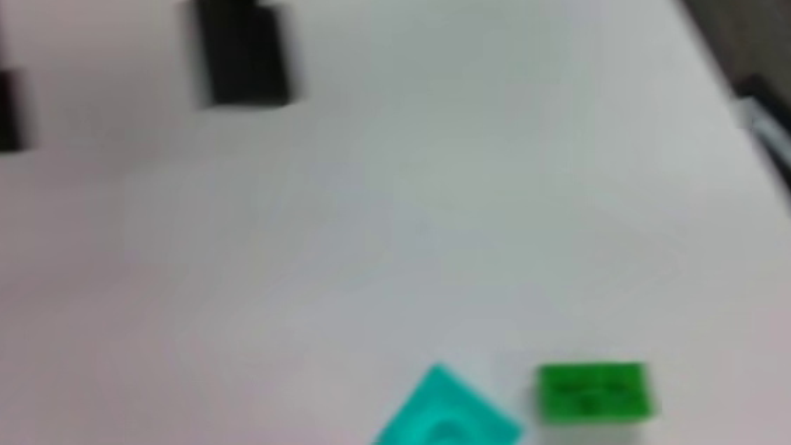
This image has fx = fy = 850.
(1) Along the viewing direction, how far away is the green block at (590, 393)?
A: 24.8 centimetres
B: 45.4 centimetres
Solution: A
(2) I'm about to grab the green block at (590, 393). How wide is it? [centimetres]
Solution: 1.7 centimetres
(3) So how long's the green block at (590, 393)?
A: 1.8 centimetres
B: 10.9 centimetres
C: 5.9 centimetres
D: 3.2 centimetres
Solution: D
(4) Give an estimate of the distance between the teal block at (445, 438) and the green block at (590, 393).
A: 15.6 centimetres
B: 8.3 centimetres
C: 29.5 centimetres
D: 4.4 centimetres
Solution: D
